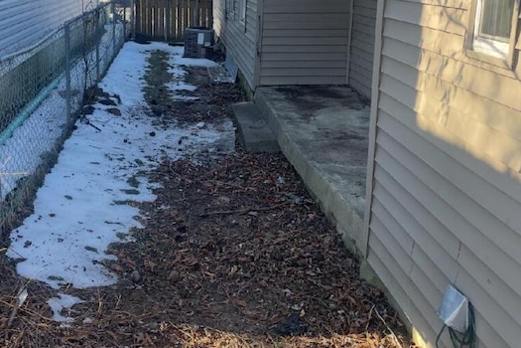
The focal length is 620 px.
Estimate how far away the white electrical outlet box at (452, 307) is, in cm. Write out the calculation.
Opposite edges: (453, 286), (450, 329)
Real span: about 17.7 cm
Apparent span = sqrt((453 - 450)^2 + (329 - 286)^2) = 43 px
Depth = focal length * real span / apparent span = 620 * 17.7 / 43 = 255.2 cm
